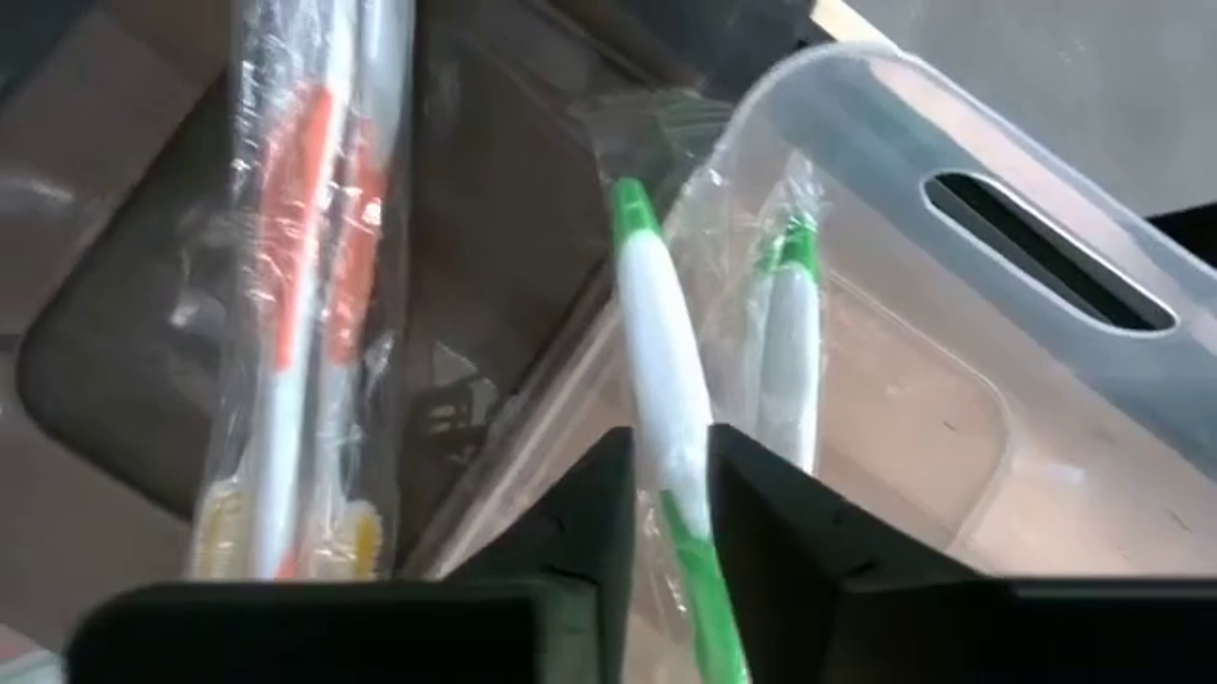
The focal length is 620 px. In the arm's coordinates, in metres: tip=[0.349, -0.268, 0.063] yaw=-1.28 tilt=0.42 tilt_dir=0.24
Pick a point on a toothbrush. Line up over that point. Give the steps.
Toothbrush: pixel (660, 344)
Spot straight below the gripper: (669, 444)
Gap right in the image ≈ -0.002 m
Gap up in the image ≈ 0.019 m
Image right, in the arm's axes = (cos(yaw), sin(yaw)) = (cos(-1.28), sin(-1.28)) = (0.287, -0.958)
Image up, in the arm's axes = (-sin(yaw), cos(yaw)) = (0.958, 0.287)
Move = gap right × image right + gap up × image up = -0.002 × (0.287, -0.958) + 0.019 × (0.958, 0.287) = (0.018, 0.007) m
Target = tip + move = (0.349, -0.268) + (0.018, 0.007) = (0.367, -0.261) m
Length of the move = √(0.018² + 0.007²) = 0.019 m
Lined up before the move (within 0.02 m)? 0.019 < 0.02, so yes
